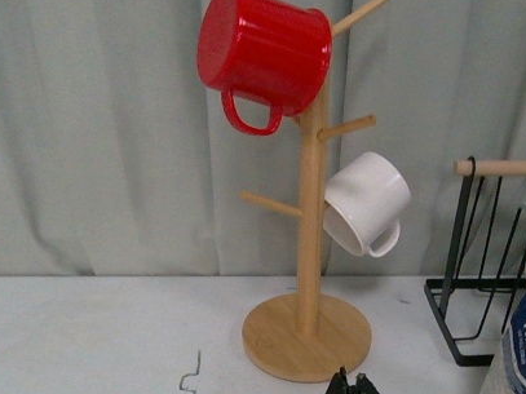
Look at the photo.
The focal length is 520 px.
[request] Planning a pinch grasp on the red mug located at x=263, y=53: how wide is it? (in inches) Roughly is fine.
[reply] 3 in
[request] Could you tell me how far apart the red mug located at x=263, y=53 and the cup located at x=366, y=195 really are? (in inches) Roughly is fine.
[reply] 6 in
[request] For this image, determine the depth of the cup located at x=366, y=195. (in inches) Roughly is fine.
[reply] 17 in
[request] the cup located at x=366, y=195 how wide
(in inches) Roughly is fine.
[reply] 3 in
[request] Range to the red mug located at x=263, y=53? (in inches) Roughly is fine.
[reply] 13 in
